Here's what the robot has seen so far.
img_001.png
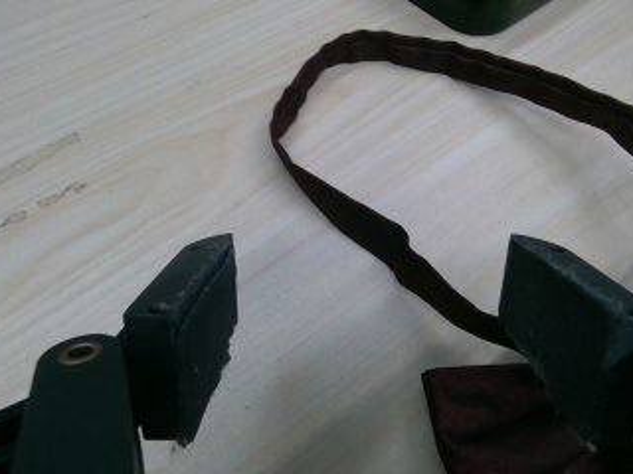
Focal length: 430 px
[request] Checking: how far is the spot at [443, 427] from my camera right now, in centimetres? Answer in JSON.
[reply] {"estimate_cm": 11.5}
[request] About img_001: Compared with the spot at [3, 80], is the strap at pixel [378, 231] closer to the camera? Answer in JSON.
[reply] {"estimate": true}
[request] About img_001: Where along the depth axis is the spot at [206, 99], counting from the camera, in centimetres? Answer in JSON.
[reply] {"estimate_cm": 18.5}
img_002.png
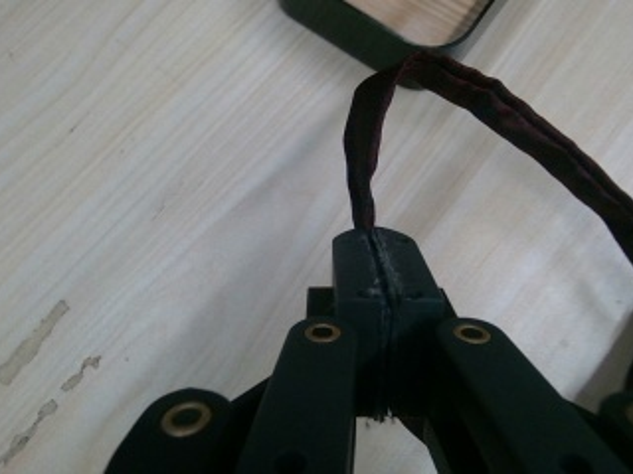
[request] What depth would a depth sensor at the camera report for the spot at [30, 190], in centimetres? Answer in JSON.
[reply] {"estimate_cm": 19.2}
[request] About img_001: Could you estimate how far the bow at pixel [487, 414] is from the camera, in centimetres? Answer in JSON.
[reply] {"estimate_cm": 11.6}
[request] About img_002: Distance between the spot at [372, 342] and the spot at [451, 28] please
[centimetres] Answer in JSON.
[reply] {"estimate_cm": 16.8}
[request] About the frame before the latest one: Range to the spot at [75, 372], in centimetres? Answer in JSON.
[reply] {"estimate_cm": 6.2}
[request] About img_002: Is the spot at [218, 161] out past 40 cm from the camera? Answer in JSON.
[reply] {"estimate": false}
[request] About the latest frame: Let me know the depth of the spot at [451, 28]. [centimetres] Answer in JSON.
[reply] {"estimate_cm": 19.2}
